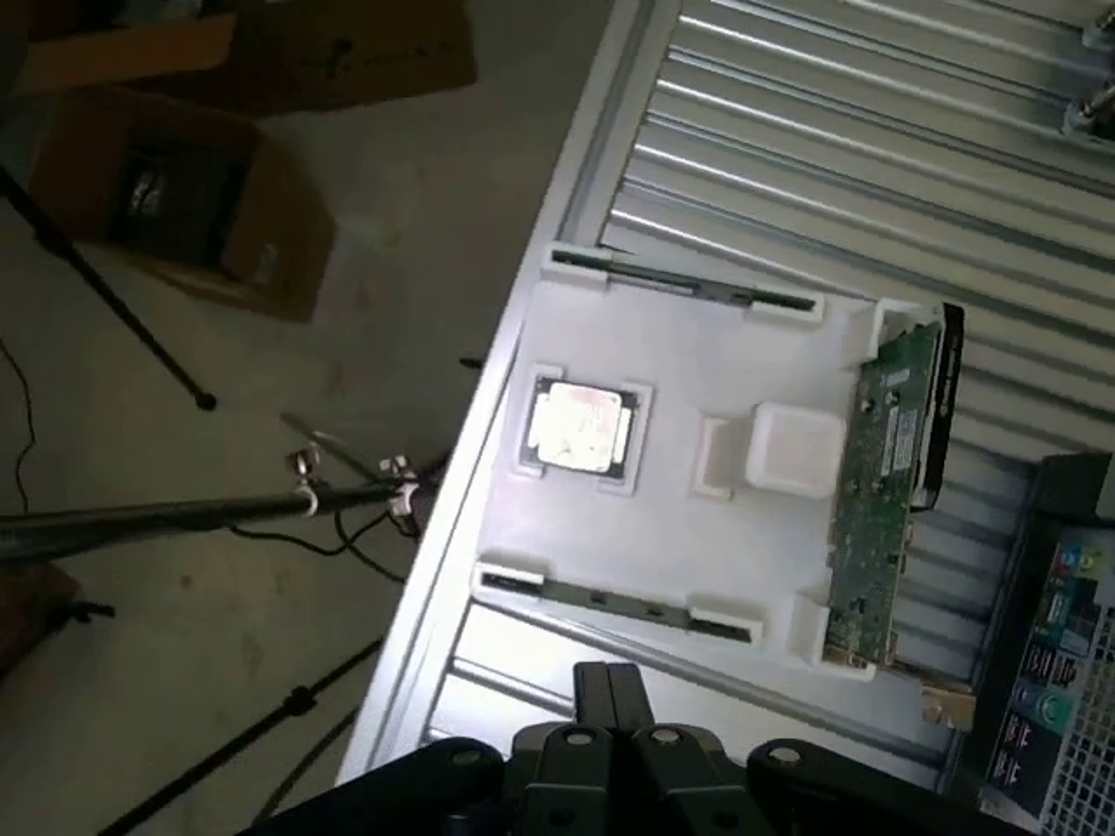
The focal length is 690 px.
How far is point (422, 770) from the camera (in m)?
0.096
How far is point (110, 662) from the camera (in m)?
1.233
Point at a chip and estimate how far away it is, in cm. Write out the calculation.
Pixel: (579, 427)
Opposite edges: (529, 417), (630, 437)
Size in the image = √((630 − 529)² + (437 − 417)²) = 103 px
True size ≈ 5.3 cm
Depth = focal length × true size ÷ size in the image = 690 × 5.3 ÷ 103 = 35.5 cm
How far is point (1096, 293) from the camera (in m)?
0.366
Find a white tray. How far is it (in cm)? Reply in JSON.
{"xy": [697, 373], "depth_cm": 36.5}
